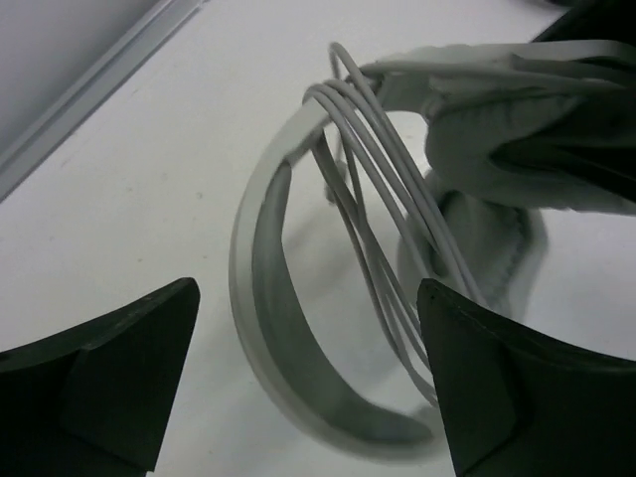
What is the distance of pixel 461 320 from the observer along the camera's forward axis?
3.92 inches

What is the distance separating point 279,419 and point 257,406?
27 millimetres

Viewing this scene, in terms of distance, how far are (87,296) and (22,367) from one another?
0.418 meters

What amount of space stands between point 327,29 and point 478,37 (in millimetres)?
166

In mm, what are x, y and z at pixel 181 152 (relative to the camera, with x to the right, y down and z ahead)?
(-156, -102, 434)

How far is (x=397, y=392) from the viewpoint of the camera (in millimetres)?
403

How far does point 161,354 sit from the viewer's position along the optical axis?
0.116 metres

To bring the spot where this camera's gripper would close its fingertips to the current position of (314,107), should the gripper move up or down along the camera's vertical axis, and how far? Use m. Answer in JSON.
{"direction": "up", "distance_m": 0.067}

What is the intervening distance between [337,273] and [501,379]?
337 millimetres

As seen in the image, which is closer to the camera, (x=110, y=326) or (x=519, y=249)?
(x=110, y=326)

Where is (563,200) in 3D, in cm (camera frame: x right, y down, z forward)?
(10.9, -2.0, 17.2)

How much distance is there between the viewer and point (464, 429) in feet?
0.326

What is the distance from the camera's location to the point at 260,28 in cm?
43.8

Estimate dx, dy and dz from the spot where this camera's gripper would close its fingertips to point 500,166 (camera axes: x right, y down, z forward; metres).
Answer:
(0.086, -0.051, 0.022)

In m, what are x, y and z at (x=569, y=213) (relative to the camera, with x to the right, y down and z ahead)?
(0.262, -0.032, 0.404)

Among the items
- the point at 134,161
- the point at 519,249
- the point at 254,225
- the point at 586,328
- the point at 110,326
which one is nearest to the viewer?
the point at 110,326

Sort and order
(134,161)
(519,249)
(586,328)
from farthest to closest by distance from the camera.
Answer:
(134,161)
(586,328)
(519,249)

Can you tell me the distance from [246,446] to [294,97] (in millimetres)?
381

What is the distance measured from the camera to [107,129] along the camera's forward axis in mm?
442

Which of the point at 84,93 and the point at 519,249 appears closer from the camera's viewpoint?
the point at 519,249

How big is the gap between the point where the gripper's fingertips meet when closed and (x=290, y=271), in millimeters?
270

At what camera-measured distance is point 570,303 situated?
15.65 inches

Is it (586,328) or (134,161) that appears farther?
(134,161)

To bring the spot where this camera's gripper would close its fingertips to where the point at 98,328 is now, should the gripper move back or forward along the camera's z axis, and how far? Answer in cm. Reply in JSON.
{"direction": "back", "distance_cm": 5.4}

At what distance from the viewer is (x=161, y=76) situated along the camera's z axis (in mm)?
442

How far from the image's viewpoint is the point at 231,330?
41.8 centimetres
